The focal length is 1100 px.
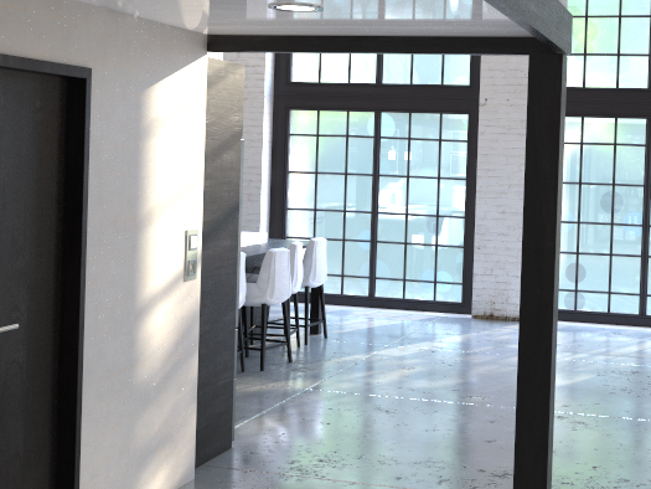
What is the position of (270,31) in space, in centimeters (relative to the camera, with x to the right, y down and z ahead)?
(-27, -104, 538)

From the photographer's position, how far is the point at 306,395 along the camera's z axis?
310 inches

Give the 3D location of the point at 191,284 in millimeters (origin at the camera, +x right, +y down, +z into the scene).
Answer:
(-669, 200, 5680)

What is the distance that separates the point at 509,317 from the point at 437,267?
1.05 meters

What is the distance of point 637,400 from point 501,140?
14.2 feet

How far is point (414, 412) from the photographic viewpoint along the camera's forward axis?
24.2ft

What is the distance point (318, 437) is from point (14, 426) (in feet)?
8.38

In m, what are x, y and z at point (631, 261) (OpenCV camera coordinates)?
(3.25, 0.18, 11.45)

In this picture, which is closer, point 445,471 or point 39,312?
point 39,312

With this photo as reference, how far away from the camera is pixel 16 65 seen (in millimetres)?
4198

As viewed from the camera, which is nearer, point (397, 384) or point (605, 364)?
point (397, 384)

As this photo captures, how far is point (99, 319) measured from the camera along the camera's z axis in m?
4.89

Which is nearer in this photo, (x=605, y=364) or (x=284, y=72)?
(x=605, y=364)

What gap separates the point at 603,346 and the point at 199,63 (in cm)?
583

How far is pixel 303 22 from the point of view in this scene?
16.3 feet

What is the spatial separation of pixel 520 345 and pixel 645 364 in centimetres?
459

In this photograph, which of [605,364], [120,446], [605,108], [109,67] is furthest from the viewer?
[605,108]

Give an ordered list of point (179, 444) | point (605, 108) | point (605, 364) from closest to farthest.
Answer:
1. point (179, 444)
2. point (605, 364)
3. point (605, 108)

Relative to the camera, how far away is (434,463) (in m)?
6.16

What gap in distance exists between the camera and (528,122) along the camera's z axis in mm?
4995

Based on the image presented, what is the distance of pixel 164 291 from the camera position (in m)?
5.42

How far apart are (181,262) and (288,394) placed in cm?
256

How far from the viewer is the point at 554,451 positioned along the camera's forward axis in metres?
6.44
